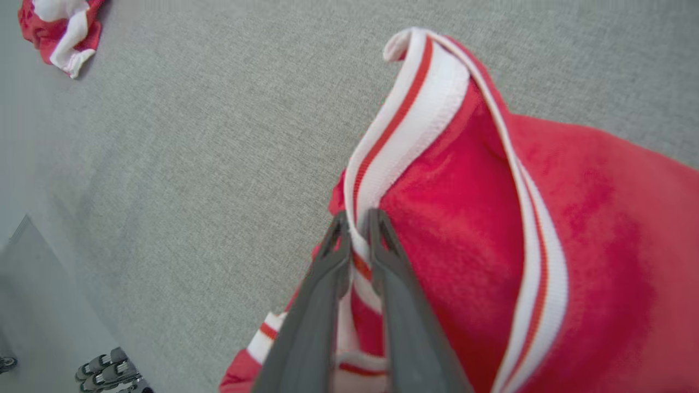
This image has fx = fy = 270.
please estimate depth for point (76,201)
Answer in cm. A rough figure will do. I'd estimate 21 centimetres.
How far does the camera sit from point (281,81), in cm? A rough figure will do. That's 17 centimetres.
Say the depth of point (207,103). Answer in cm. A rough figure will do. About 18 centimetres from the camera.
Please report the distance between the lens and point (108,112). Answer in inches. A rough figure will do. About 8 inches from the camera.
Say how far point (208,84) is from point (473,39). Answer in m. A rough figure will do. My estimate is 0.17 metres.
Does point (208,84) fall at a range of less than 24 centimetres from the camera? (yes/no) yes
